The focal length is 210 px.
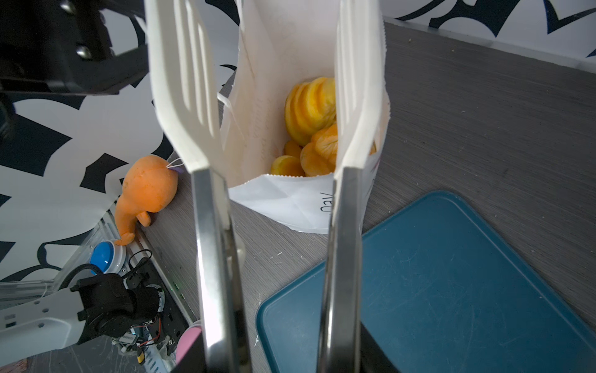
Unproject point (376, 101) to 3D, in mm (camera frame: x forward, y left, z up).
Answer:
(64, -28, 25)

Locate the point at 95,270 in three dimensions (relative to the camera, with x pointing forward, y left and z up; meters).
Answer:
(0.447, 0.404, -0.163)

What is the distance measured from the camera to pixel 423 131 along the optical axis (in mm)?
363

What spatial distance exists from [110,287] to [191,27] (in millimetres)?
433

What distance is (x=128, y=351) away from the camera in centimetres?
43.2

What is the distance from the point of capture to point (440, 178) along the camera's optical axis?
33.4 cm

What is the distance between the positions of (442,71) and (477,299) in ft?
1.166

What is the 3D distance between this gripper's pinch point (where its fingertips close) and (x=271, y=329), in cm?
31.1

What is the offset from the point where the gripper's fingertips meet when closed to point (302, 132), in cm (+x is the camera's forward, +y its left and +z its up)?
(16.2, -2.3, 11.5)

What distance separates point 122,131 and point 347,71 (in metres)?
0.625

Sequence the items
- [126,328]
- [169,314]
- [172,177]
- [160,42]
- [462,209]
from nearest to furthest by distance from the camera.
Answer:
[160,42]
[462,209]
[126,328]
[169,314]
[172,177]

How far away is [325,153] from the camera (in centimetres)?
21.6

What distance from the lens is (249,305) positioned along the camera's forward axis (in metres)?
0.381

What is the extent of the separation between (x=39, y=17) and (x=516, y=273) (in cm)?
50.3

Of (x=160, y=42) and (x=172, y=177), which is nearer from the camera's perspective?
(x=160, y=42)

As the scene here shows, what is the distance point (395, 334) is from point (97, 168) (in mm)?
707

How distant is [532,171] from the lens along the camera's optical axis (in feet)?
0.979

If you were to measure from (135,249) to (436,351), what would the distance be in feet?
2.024

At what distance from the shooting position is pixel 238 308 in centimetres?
6.0

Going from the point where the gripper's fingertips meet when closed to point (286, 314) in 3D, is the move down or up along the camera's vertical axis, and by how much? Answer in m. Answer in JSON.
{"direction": "down", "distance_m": 0.146}

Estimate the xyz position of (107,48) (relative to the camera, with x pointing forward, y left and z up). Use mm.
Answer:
(138, 117, 87)

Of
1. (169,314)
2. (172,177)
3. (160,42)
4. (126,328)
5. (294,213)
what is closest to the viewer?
(160,42)

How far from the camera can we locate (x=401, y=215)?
0.333 meters

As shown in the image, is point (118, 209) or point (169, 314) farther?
point (118, 209)

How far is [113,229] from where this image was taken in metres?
0.563

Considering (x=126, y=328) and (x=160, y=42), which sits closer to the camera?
(x=160, y=42)

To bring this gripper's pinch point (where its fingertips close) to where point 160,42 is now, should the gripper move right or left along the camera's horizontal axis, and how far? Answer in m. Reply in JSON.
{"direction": "left", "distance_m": 0.036}
